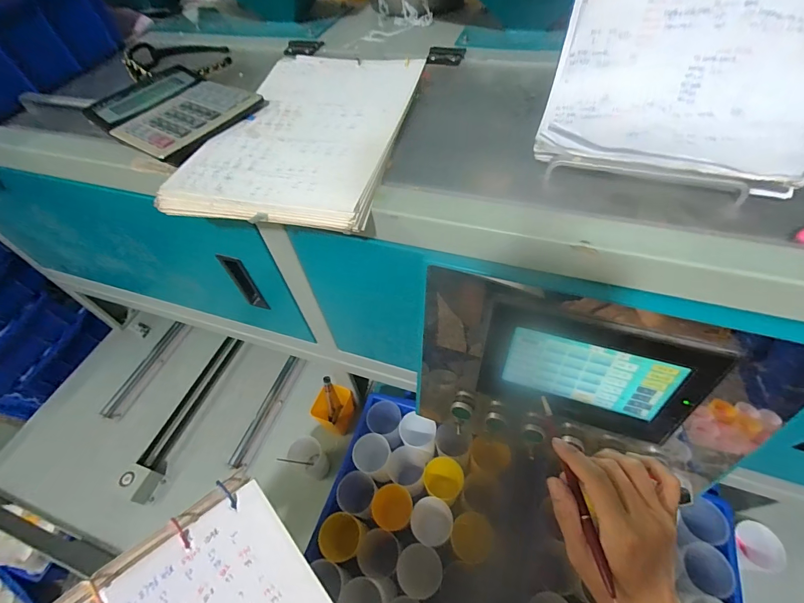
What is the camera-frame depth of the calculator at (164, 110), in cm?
46.0
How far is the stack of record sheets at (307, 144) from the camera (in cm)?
42.7
